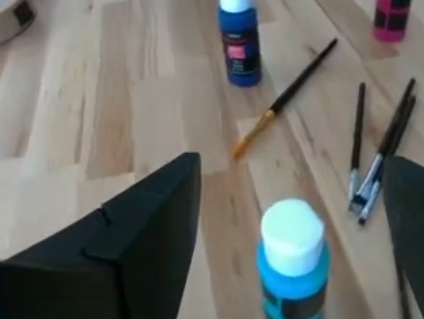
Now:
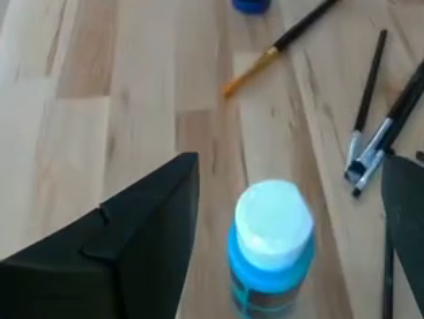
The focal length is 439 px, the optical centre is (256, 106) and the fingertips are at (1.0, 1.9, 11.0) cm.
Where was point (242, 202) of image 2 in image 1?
[264, 219]
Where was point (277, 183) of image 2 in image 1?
[290, 201]
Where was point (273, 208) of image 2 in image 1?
[289, 216]
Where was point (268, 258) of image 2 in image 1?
[292, 261]
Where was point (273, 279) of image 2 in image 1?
[300, 282]
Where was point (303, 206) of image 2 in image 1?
[313, 216]
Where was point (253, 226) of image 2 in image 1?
[275, 233]
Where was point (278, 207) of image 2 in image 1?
[294, 215]
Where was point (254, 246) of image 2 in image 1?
[279, 250]
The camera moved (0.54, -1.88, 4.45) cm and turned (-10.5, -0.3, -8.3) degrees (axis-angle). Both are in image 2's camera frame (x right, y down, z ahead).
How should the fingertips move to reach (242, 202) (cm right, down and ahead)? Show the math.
In image 1: (264, 219)
Lens distortion: small
With the camera's turn undone = (264, 219) rotated by (10.5, 0.3, 8.3) degrees = (256, 137)
Shift in y = 137 − 202 = -65 px
Pixels from centre = 137 − 106 = 31 px
Depth = (focal length × move down − pixels from centre × move ahead) / shift = (439 × (-1.88) − 31 × 4.45) / (-65) = (-825.32 − 137.95) / (-65) = -963.27 / (-65) = 14.8 cm
Right of the camera = (x − centre x) × depth / focal length = (242 − 256) × 14.8 / 439 = -0.5 cm
Down from the camera = (y − centre y) × depth / focal length = (202 − 106) × 14.8 / 439 = 3.2 cm
From the fingertips = (right, down, depth) − fingertips = (-0.5, 3.2, 14.8) − (1.0, 1.9, 11.0) = (-1.5, 1.3, 3.8) cm
Between the fingers? no
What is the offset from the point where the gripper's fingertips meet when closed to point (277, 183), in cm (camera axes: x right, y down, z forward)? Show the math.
In image 1: (290, 201)
Lens distortion: small
With the camera's turn undone = (290, 201) rotated by (10.5, 0.3, 8.3) degrees = (283, 123)
Shift in y = 123 − 183 = -60 px
Pixels from centre = 123 − 106 = 17 px
Depth = (focal length × move down − pixels from centre × move ahead) / shift = (439 × (-1.88) − 17 × 4.45) / (-60) = (-825.32 − 75.65) / (-60) = -900.97 / (-60) = 15.0 cm
Right of the camera = (x − centre x) × depth / focal length = (277 − 256) × 15.0 / 439 = 0.7 cm
Down from the camera = (y − centre y) × depth / focal length = (183 − 106) × 15.0 / 439 = 2.6 cm
From the fingertips = (right, down, depth) − fingertips = (0.7, 2.6, 15.0) − (1.0, 1.9, 11.0) = (-0.3, 0.7, 4.0) cm
Between the fingers? no
